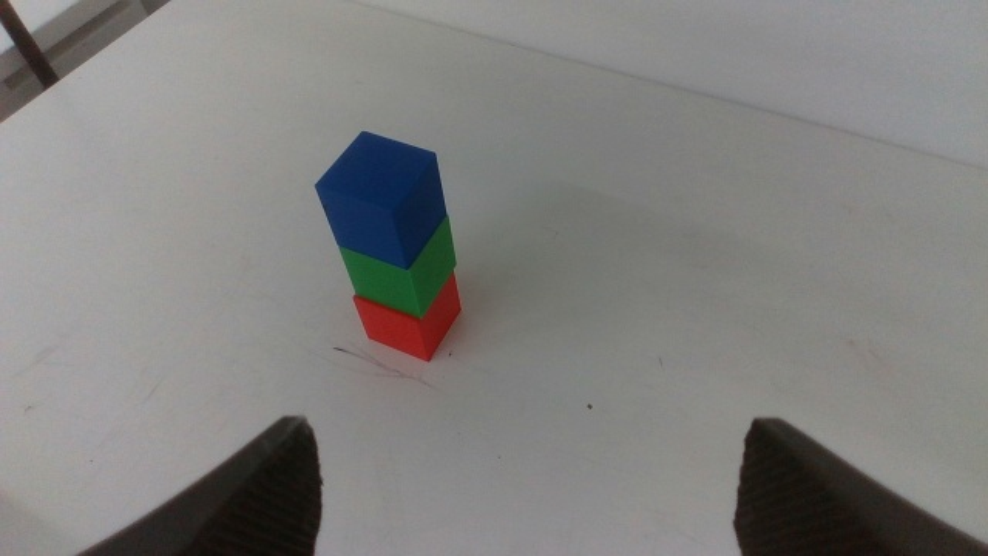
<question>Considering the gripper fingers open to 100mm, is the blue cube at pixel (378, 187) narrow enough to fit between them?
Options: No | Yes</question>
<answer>Yes</answer>
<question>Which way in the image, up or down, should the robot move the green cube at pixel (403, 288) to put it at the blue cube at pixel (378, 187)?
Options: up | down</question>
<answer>up</answer>
